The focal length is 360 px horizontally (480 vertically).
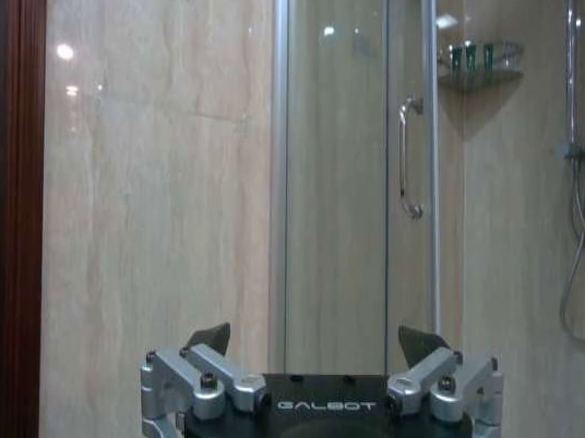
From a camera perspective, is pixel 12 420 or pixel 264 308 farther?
pixel 264 308

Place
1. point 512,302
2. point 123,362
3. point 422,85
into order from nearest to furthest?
point 422,85, point 123,362, point 512,302

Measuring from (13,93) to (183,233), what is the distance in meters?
0.356

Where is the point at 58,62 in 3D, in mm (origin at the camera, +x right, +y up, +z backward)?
(-448, 225, -690)

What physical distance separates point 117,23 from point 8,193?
0.320 m

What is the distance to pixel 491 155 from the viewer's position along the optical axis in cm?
126.9

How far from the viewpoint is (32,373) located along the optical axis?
646mm

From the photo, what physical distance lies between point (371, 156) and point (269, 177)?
1.025 feet

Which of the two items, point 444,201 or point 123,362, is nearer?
point 123,362

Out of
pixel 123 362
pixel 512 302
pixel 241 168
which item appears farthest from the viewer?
pixel 512 302

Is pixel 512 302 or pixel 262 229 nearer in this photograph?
pixel 262 229

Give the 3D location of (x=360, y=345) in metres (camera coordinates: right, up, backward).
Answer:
(0.128, -0.179, -0.669)

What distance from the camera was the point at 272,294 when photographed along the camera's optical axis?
34.63 inches

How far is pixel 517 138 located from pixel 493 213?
0.663 feet

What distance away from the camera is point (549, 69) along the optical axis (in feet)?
3.703

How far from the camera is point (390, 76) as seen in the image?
0.626m

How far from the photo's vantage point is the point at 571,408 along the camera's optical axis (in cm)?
104.0

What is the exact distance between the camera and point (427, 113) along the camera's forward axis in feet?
1.945

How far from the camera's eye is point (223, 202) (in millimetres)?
839

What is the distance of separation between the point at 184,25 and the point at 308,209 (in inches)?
16.48

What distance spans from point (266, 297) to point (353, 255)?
277 millimetres

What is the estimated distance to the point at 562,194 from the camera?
108.7 centimetres

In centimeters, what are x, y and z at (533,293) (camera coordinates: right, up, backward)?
(77.3, -18.1, -113.5)
